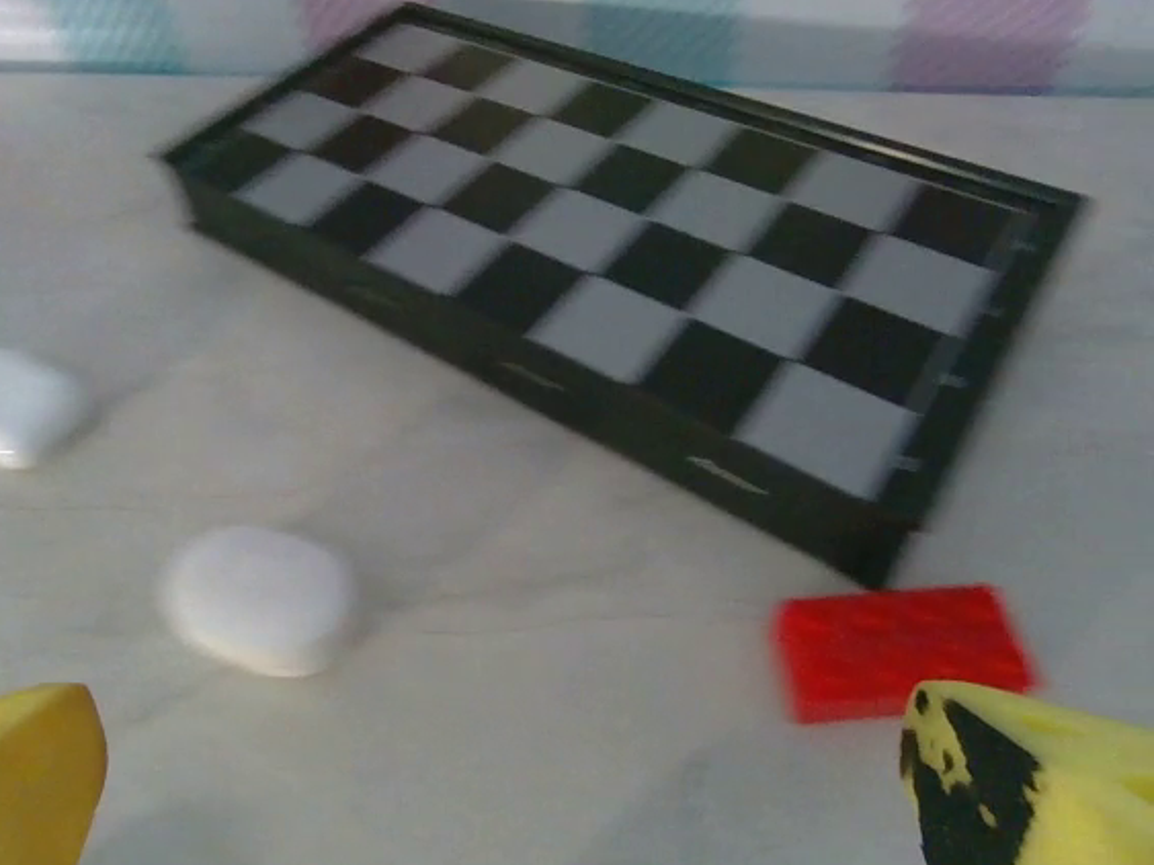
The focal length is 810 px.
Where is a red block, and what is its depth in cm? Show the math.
Pixel: (855, 650)
Edge pixels: (782, 663), (1016, 642)
Size in the image = sqrt((1016 - 782)**2 + (663 - 642)**2) = 235 px
Real size ~ 6.4 cm
Depth = focal length * real size / size in the image = 810 * 6.4 / 235 = 22.1 cm
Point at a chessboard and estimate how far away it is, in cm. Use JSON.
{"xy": [759, 298], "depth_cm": 29.0}
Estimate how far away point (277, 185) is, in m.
0.357
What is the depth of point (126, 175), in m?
0.446
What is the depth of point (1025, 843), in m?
0.072
